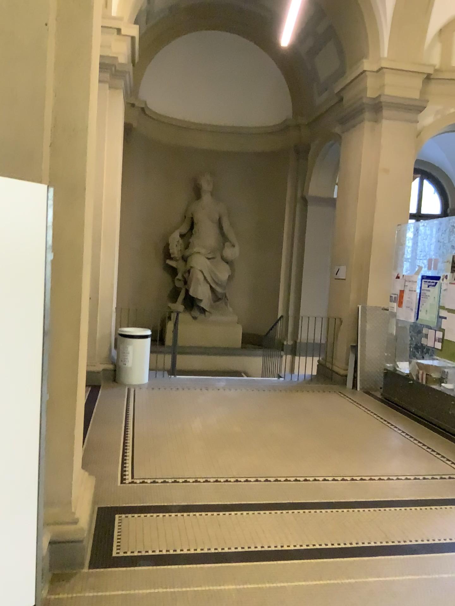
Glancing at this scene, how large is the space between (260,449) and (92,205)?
2.74 m

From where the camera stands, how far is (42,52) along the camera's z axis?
240 centimetres

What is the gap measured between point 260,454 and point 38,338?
2919 millimetres

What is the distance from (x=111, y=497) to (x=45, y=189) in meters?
2.34

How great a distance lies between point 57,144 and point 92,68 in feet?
1.56

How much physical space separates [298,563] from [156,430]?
236 cm

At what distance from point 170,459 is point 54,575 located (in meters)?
1.73

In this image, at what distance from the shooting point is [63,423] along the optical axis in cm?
278

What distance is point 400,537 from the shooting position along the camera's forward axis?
3221 mm

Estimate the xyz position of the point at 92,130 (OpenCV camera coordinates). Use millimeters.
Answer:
(-737, -914, 2779)

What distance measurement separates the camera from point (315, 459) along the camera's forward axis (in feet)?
14.5

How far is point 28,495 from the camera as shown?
2.11m

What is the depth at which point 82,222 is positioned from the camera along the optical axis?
2.70m

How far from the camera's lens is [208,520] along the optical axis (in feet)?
10.8

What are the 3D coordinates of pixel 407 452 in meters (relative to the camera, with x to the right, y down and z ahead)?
(1.70, 1.46, 4.74)

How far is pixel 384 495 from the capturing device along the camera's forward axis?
12.5 feet

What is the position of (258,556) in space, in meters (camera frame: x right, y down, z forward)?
(0.18, 1.49, 2.91)

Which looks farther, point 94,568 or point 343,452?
point 343,452

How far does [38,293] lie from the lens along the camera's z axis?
6.76 feet
